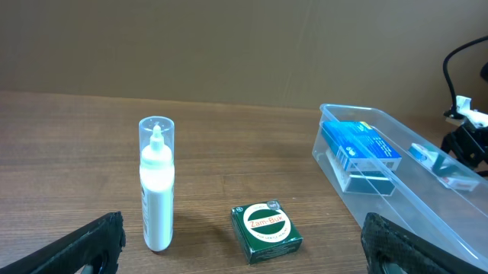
**Question:** gripper to the white calamine lotion bottle seen at (156, 125): go left or go right?
A. right
B. left
**Answer:** B

**Question:** Say whether I should move up or down, in my camera's view, to point at the green Zam-Buk box seen at (270, 239).
A. down
B. up
**Answer:** A

**Question:** How far must the jaws travel forward to reach the level of the green Zam-Buk box seen at (270, 239)?
A. 121 mm
B. 173 mm
**Answer:** A

**Question:** What is the depth gap between the gripper fingertips and the white calamine lotion bottle seen at (156, 125), along the approach direction only?
A. 118 mm
B. 1043 mm
C. 505 mm
D. 244 mm
**Answer:** A

